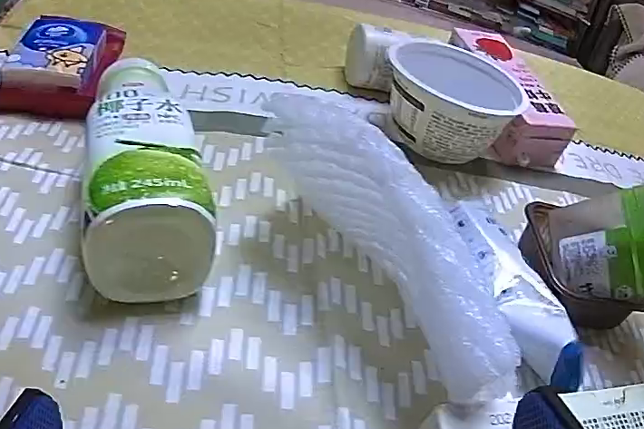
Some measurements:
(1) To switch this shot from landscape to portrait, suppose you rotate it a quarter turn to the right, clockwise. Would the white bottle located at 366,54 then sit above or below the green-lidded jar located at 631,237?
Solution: above
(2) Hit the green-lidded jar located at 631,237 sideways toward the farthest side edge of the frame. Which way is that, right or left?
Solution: left
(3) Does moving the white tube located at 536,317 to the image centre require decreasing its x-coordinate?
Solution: yes
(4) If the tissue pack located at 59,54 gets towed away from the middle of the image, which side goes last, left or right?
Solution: right
